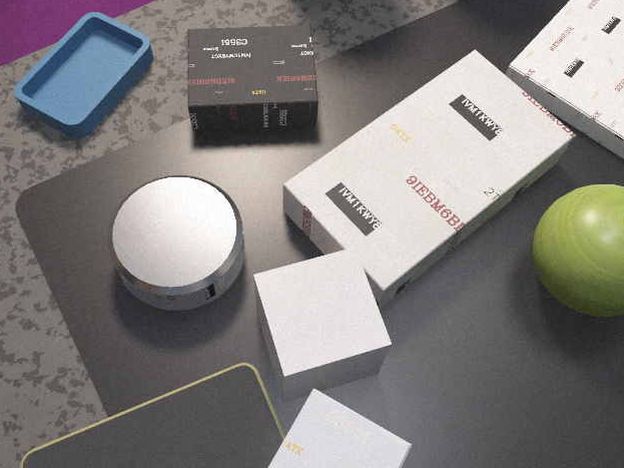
The distance from the camera to the tray near (84, 74) exceeds that to the phone near (174, 434) by 12.1 cm.
The camera's distance to the box near (426, 173) is greater than its distance to the cube near (321, 324) by 7.6 cm.
By my estimate, point (10, 52) is 144.7 cm from the camera.
The estimated depth of point (243, 388) from the camera is 42.3 cm.
Of point (540, 167) and point (352, 346), the camera is closer to point (352, 346).
Along the camera's viewing axis, point (287, 272) is 40.0 cm out.
Point (551, 229) has a depth from the camera of 42.6 cm.
The cube near (321, 324) and the box near (426, 173) are 13.7 cm apart.
